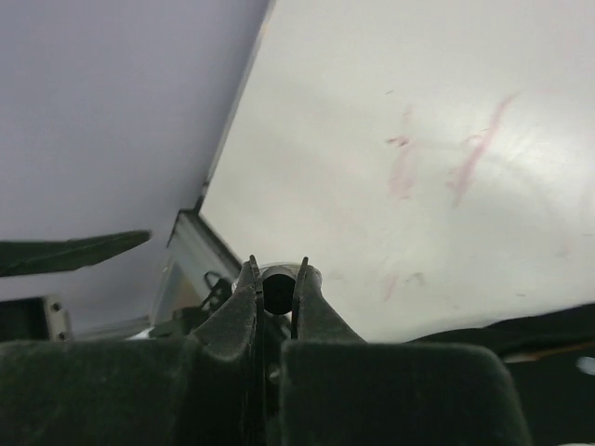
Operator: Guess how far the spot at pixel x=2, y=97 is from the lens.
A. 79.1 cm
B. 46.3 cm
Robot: B
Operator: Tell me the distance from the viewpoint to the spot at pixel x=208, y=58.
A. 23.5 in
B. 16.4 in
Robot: A
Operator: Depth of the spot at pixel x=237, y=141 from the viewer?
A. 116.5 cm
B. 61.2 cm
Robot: B
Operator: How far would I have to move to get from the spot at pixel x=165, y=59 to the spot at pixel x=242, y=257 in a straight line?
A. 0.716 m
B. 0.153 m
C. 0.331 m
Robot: C
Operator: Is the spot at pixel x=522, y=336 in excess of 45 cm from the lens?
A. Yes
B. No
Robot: B
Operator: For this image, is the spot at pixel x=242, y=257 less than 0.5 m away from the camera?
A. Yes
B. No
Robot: B
